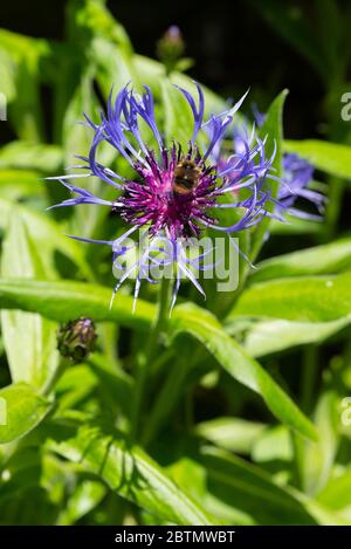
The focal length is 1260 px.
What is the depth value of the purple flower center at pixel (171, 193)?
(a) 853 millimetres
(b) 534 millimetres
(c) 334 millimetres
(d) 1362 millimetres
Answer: c
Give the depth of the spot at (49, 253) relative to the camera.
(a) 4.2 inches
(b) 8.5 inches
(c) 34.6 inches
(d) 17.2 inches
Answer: d
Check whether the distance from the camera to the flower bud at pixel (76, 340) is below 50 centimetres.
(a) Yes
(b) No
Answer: a
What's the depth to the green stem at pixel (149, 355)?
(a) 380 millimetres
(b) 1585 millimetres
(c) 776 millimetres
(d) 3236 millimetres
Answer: a
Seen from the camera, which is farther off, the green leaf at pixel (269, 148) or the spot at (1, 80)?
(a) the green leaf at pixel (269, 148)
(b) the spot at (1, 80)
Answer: b
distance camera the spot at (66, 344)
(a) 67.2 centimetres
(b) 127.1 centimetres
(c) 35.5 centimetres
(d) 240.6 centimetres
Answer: c
